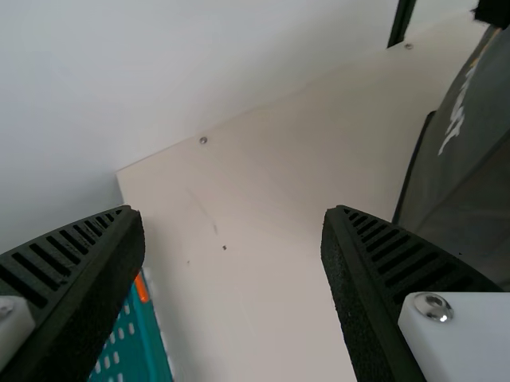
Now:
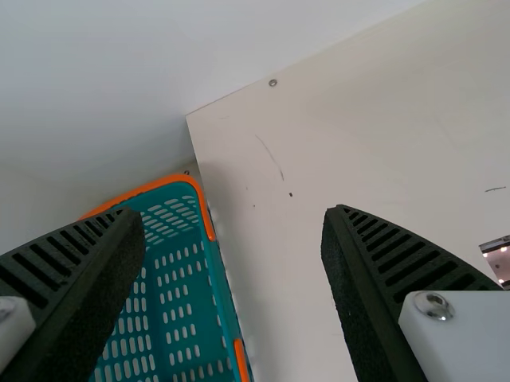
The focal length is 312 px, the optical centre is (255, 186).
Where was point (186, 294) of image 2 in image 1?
[116, 362]
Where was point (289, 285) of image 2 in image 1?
[226, 340]
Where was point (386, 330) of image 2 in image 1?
on the gripper
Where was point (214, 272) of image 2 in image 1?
[148, 335]
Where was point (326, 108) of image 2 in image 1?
[253, 164]
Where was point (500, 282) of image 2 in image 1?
hidden
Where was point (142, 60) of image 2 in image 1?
[69, 120]
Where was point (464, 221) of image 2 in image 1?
hidden
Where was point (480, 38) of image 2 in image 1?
[374, 106]
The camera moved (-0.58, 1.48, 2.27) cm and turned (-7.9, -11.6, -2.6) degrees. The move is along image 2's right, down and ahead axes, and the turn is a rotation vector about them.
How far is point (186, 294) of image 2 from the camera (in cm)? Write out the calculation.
In image 1: (116, 362)
Lens distortion: small
With the camera's turn undone = (116, 362) rotated by (7.9, 11.6, 2.6) degrees = (186, 296)
Parallax in y = 296 − 294 = 2 px, too small to triangulate
Depth ≈ 59.5 cm
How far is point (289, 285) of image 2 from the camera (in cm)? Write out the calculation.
In image 1: (226, 340)
Lens distortion: small
With the camera's turn undone = (226, 340) rotated by (7.9, 11.6, 2.6) degrees = (284, 290)
Parallax in x = 284 − 289 = -5 px, too small to triangulate
Depth ≈ 41.6 cm
